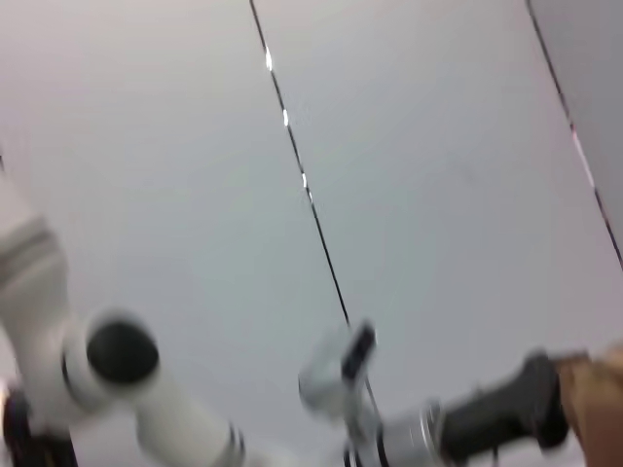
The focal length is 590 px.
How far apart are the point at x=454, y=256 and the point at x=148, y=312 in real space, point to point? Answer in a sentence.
The actual distance between the point at x=454, y=256 and the point at x=148, y=312 is close to 45.1 cm.
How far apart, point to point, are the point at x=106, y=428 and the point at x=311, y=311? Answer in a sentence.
The point at x=106, y=428 and the point at x=311, y=311 sit about 32.6 cm from each other.
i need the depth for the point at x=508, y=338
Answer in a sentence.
Measured from the camera, the point at x=508, y=338 is 85.0 cm away.
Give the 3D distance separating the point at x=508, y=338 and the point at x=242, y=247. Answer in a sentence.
The actual distance between the point at x=508, y=338 and the point at x=242, y=247 is close to 40.5 cm.
